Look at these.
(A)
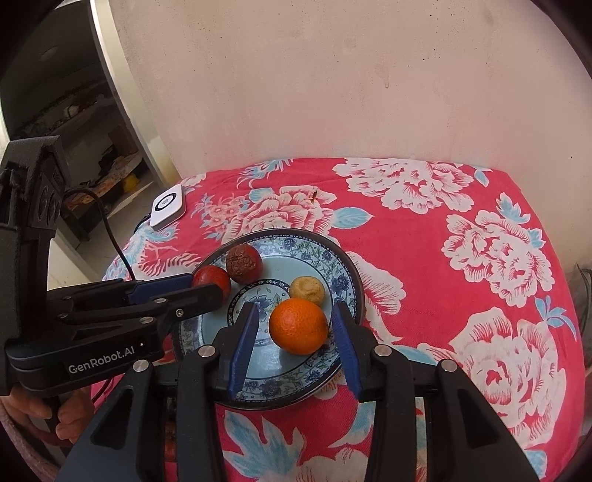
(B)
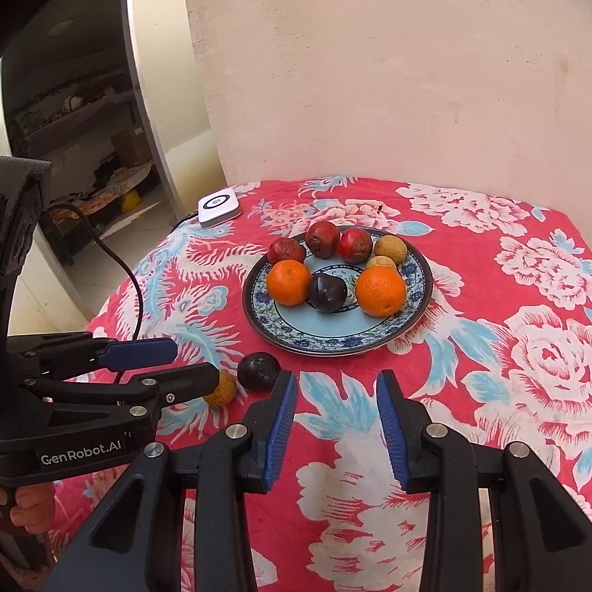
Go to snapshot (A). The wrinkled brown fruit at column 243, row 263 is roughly 0.029 m across.
